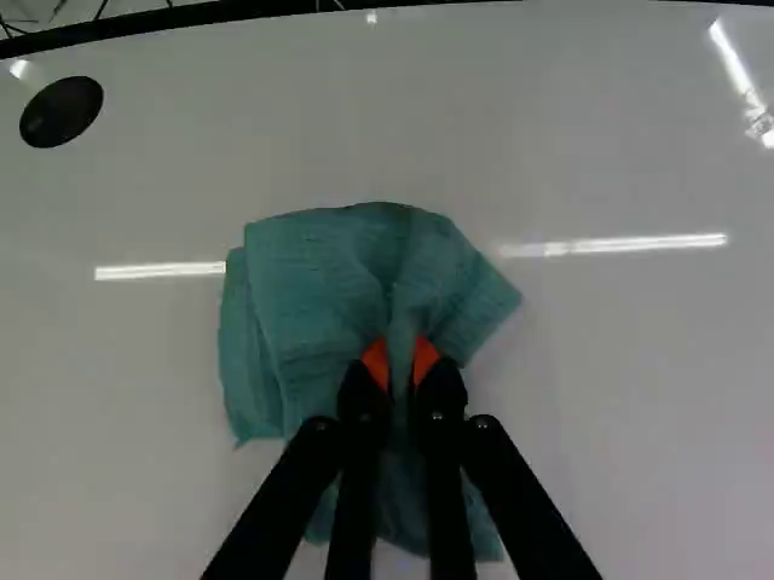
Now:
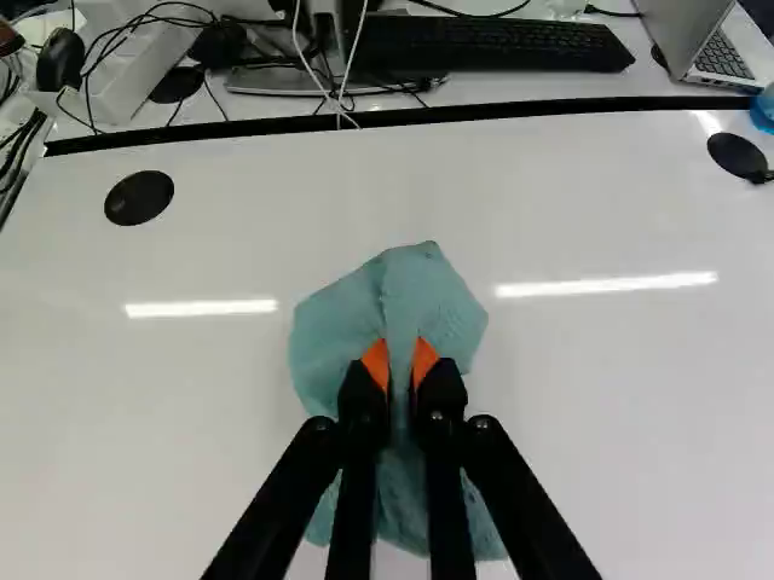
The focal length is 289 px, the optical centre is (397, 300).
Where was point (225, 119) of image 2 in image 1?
[169, 5]
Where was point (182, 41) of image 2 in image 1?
out of view
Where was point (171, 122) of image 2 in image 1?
[100, 14]
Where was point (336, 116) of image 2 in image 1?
out of view
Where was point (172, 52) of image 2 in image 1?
out of view
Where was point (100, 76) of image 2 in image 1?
out of view
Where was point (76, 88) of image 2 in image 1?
out of view
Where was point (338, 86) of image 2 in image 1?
out of view
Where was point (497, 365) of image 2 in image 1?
[530, 329]
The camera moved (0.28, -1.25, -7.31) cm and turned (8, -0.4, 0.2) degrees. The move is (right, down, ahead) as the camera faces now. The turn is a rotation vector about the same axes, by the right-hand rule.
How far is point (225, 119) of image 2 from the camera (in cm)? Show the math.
In image 1: (169, 5)
Lens distortion: too large to triangulate
Estimated depth ~ 41.1 cm
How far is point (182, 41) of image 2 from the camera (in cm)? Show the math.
In image 1: out of view, so can't triangulate
Estimated depth ~ 44.8 cm
